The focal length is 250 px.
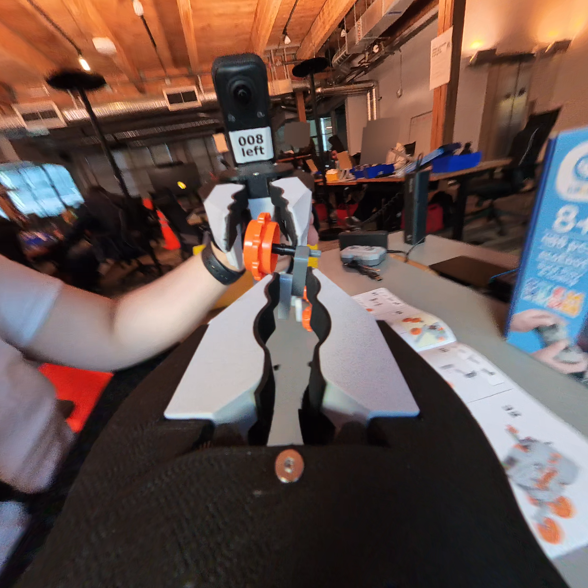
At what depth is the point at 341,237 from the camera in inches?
26.76

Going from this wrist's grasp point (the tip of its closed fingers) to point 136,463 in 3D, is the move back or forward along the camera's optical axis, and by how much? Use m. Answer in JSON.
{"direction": "back", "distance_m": 0.099}

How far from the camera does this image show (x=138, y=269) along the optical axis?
139.11 inches

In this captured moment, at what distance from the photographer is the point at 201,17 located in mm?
4080

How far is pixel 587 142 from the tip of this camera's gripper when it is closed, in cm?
26.2

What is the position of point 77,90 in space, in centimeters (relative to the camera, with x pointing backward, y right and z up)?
(-206.8, -181.9, 170.8)

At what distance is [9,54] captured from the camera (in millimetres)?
3391

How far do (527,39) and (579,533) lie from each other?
7888 mm

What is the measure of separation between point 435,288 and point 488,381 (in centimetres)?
22.6

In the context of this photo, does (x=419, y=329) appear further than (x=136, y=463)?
Yes

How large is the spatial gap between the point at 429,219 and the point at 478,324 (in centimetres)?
289.5

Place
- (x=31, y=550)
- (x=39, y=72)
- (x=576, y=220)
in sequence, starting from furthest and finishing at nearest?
1. (x=39, y=72)
2. (x=576, y=220)
3. (x=31, y=550)

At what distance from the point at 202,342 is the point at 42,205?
23.355ft

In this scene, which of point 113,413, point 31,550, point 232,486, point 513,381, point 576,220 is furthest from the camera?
point 113,413

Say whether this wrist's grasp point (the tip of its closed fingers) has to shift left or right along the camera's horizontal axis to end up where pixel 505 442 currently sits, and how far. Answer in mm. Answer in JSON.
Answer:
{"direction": "right", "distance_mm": 182}

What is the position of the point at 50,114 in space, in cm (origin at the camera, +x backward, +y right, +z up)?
(-473.2, -466.1, 343.3)

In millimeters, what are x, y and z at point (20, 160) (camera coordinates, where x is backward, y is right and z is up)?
(-4783, -5300, 2592)

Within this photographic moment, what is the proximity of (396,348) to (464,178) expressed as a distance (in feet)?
8.311

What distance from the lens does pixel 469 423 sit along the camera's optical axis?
0.201 ft

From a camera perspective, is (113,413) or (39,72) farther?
(39,72)

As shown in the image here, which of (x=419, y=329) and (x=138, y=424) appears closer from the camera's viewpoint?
(x=138, y=424)

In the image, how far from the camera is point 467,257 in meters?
0.544

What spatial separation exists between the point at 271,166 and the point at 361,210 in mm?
3603

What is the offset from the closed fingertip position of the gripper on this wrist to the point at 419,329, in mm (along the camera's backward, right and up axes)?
(-185, 174, -61)

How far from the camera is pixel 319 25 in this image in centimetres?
467.1

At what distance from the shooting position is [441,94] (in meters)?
2.775

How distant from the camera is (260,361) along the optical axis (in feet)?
0.256
